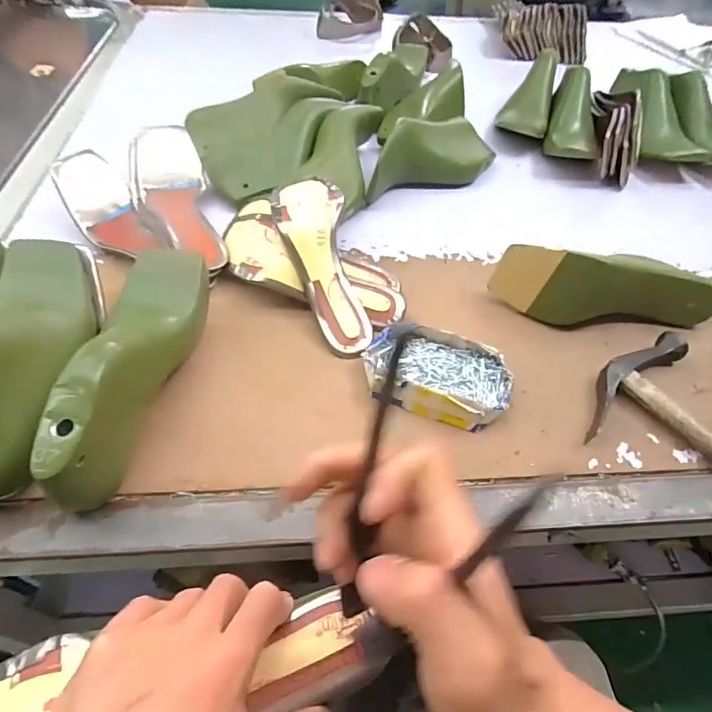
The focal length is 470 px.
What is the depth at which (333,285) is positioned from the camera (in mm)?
475

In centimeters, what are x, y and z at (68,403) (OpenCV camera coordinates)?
(-18.4, 3.1, 30.4)

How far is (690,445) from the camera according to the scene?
16.20 inches

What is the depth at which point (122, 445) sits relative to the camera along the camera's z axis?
0.356 metres

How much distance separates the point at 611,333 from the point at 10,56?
1285mm

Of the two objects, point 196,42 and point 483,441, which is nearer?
point 483,441

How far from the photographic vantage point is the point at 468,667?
6.25 inches

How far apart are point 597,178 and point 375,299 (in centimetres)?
43.7

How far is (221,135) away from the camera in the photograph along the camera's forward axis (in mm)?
651

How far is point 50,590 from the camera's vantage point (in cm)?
68.5

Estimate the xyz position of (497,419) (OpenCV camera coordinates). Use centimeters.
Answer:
(12.5, 5.6, 41.7)

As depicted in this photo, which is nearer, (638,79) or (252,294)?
(252,294)

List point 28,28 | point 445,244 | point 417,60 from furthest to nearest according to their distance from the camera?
point 28,28 → point 417,60 → point 445,244

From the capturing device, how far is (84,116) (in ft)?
2.364

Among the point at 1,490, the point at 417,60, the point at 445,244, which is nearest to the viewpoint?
the point at 1,490

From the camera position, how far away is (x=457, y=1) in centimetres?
177.0

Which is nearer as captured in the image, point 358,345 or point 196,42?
point 358,345

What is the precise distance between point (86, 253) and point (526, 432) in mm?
434

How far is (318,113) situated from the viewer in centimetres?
63.7

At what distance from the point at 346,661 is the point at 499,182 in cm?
62.9

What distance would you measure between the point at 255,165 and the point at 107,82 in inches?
15.98

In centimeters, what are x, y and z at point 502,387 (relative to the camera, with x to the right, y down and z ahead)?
(13.1, 2.9, 42.4)

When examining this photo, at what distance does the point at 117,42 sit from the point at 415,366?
911 millimetres
